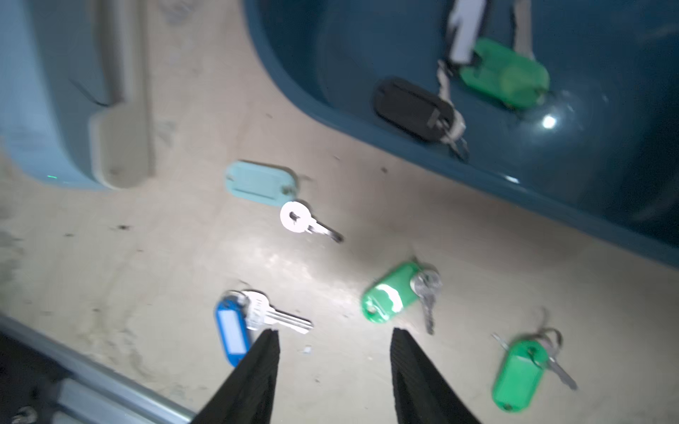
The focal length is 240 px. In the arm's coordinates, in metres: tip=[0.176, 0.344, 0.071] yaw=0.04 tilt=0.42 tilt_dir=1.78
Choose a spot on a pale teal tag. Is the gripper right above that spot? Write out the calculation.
Pale teal tag: at (260, 182)
Going straight down, the gripper lands at: (344, 287)
Error right in the picture ≈ -0.054 m
Error up in the picture ≈ 0.064 m
Picture right, in the arm's axes = (cos(yaw), sin(yaw)) = (cos(0.04), sin(0.04)) = (0.999, 0.040)
Picture up, in the arm's axes = (-sin(yaw), cos(yaw)) = (-0.040, 0.999)
Move = error right × picture right + error up × picture up = -0.054 × (0.999, 0.040) + 0.064 × (-0.040, 0.999) = (-0.057, 0.062) m
Target = tip + move = (0.176, 0.344) + (-0.057, 0.062) = (0.119, 0.406) m
Length of the move = √((-0.057)² + 0.062²) = 0.084 m
Lined up (within 0.02 m)? 0.084 ≥ 0.02, so no
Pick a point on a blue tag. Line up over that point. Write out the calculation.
Blue tag: at (232, 331)
Going straight down, the gripper lands at: (344, 287)
Error right in the picture ≈ -0.077 m
Error up in the picture ≈ -0.032 m
Picture right, in the arm's axes = (cos(yaw), sin(yaw)) = (cos(0.04), sin(0.04)) = (0.999, 0.040)
Picture up, in the arm's axes = (-sin(yaw), cos(yaw)) = (-0.040, 0.999)
Move = error right × picture right + error up × picture up = -0.077 × (0.999, 0.040) + (-0.032) × (-0.040, 0.999) = (-0.076, -0.035) m
Target = tip + move = (0.176, 0.344) + (-0.076, -0.035) = (0.100, 0.309) m
Length of the move = √((-0.076)² + (-0.035)²) = 0.084 m
Already lined up (within 0.02 m)? 0.084 ≥ 0.02, so no
